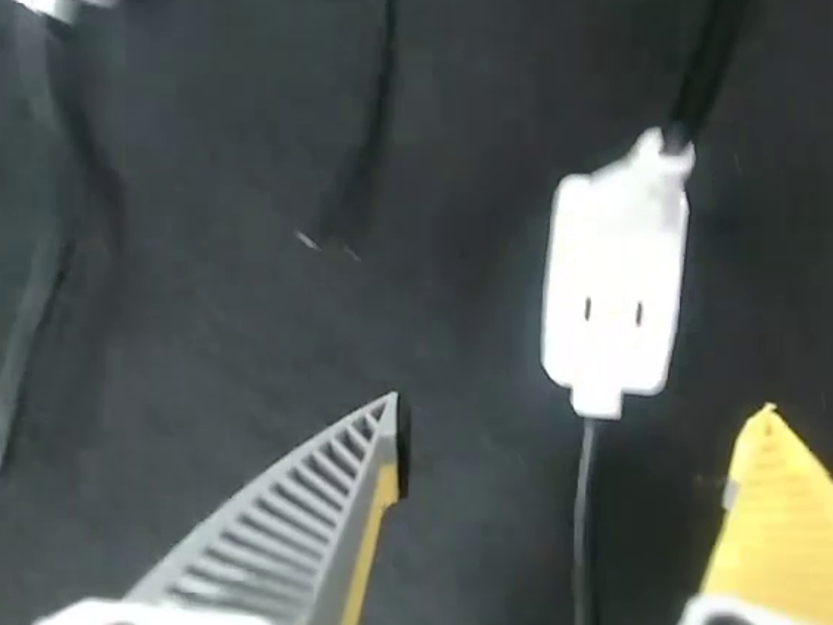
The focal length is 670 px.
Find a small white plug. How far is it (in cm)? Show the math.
Position in the image: (621, 217)
Edges: (548, 265), (679, 278)
Apparent size = sqrt((679 - 548)^2 + (278 - 265)^2) = 132 px
True size: about 2.8 cm
Distance = focal length * true size / apparent size = 670 * 2.8 / 132 = 14.2 cm
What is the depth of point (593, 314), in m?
0.15
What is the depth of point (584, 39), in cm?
16.8
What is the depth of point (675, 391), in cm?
17.1
